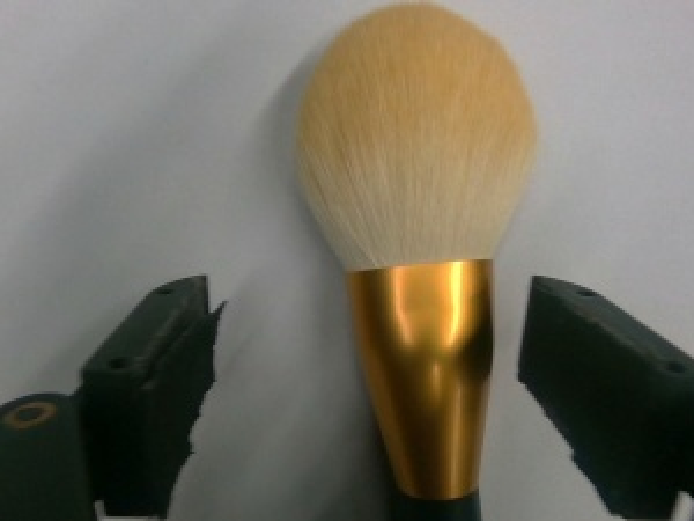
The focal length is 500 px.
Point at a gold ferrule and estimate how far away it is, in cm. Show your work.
Position in the image: (419, 306)
Opposite edges: (418, 264), (432, 500)
Size in the image = sqrt((432 - 418)^2 + (500 - 264)^2) = 236 px
Real size: about 4.6 cm
Distance = focal length * real size / size in the image = 500 * 4.6 / 236 = 9.7 cm
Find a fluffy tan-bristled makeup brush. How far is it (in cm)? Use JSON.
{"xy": [417, 121], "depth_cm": 8.8}
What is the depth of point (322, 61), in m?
0.100
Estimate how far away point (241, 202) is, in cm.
11.8
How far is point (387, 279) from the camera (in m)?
0.095
